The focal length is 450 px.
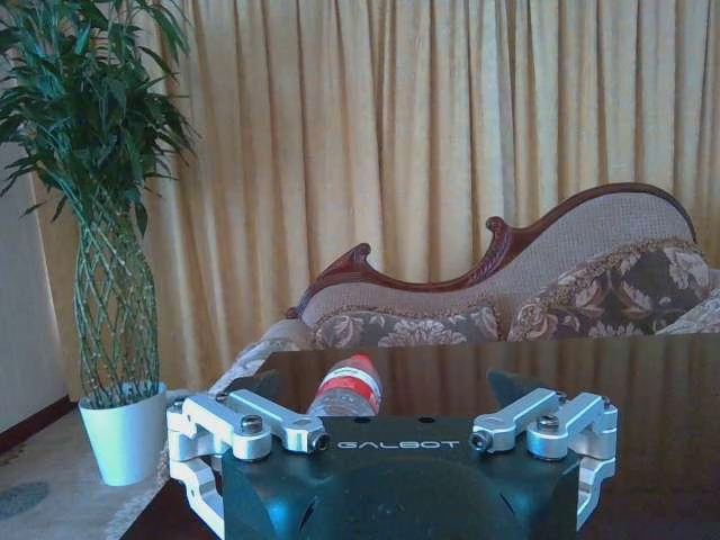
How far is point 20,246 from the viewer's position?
230.0cm

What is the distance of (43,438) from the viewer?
87.49 inches

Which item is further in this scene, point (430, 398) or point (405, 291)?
point (405, 291)

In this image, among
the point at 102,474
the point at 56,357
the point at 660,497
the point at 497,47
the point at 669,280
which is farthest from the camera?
the point at 56,357

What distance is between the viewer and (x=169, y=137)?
1955mm

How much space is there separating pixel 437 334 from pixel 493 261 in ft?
1.481

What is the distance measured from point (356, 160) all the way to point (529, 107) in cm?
93.6

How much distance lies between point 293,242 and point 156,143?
2.645 ft

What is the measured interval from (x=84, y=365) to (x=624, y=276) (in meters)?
2.030

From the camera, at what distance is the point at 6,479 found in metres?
1.884

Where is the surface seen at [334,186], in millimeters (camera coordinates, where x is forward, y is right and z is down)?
(2364, -151, -480)

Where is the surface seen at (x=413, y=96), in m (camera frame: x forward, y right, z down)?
(2.284, 0.261, -0.931)

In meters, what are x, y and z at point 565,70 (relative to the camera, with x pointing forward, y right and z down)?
(2.257, 1.038, -1.057)

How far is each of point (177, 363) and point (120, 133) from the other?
4.387ft

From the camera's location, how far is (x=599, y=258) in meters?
1.606

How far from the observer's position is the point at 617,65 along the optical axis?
7.355ft

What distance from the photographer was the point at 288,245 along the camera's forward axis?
241.0cm

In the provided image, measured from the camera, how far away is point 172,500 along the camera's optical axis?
0.351 metres

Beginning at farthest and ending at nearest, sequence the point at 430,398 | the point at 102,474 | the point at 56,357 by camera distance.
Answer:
1. the point at 56,357
2. the point at 102,474
3. the point at 430,398

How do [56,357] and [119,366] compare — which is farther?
[56,357]

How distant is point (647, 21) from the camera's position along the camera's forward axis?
7.242 feet

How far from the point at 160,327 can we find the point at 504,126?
2149 mm
